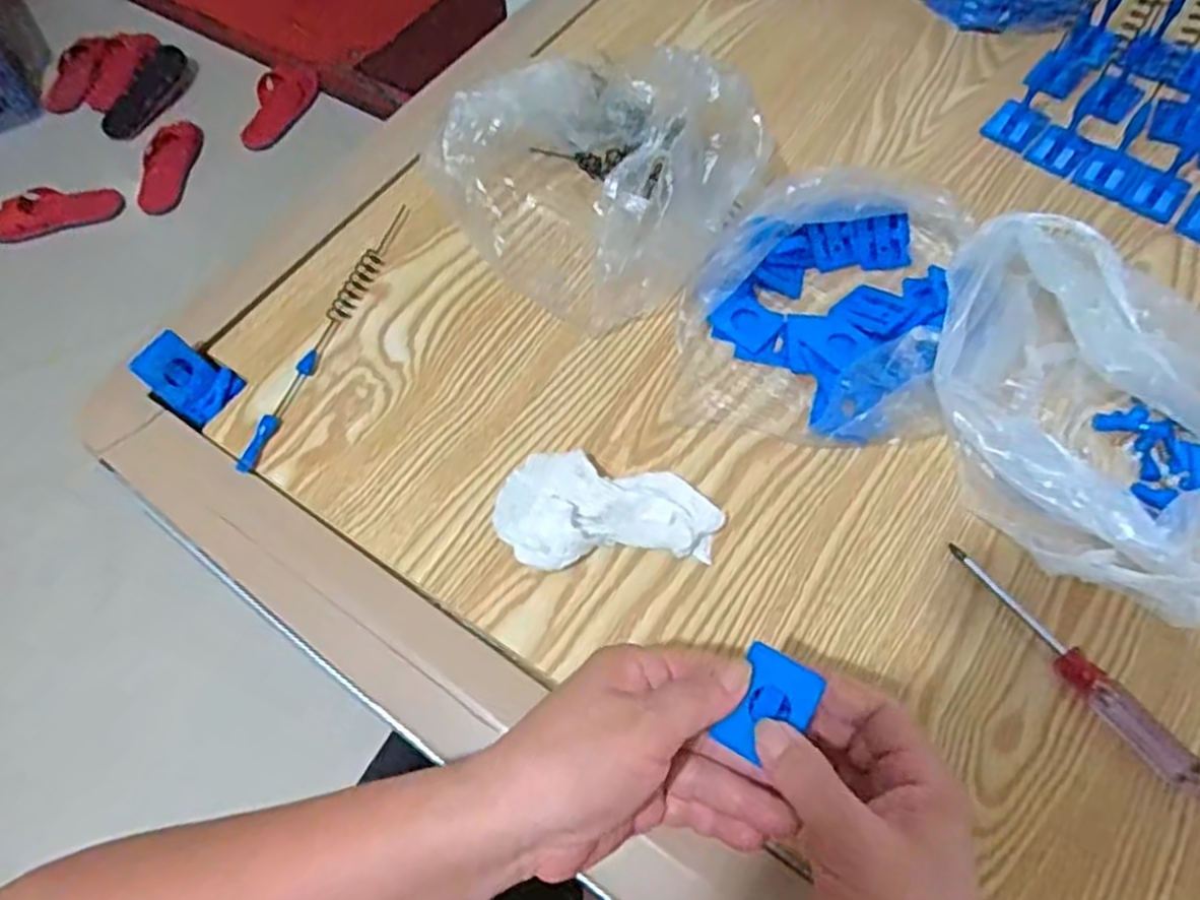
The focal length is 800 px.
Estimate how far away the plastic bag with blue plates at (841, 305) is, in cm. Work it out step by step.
Edges: (682, 314), (946, 313)
True span ≈ 16.2 cm
Span in the image = sqrt((946 - 682)^2 + (314 - 313)^2) = 264 px
Depth = focal length * true span / span in the image = 800 * 16.2 / 264 = 49.1 cm
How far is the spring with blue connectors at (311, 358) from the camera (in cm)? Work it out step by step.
Edges: (406, 206), (238, 471)
True span ≈ 20.4 cm
Span in the image = sqrt((406 - 238)^2 + (471 - 206)^2) = 314 px
Depth = focal length * true span / span in the image = 800 * 20.4 / 314 = 52.0 cm
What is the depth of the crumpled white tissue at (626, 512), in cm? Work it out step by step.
Edges: (492, 523), (724, 514)
True span ≈ 12.8 cm
Span in the image = sqrt((724 - 492)^2 + (523 - 514)^2) = 232 px
Depth = focal length * true span / span in the image = 800 * 12.8 / 232 = 44.1 cm
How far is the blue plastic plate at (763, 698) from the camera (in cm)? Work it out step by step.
Edges: (792, 659), (743, 761)
True span ≈ 4.7 cm
Span in the image = sqrt((792 - 743)^2 + (761 - 659)^2) = 113 px
Depth = focal length * true span / span in the image = 800 * 4.7 / 113 = 33.3 cm
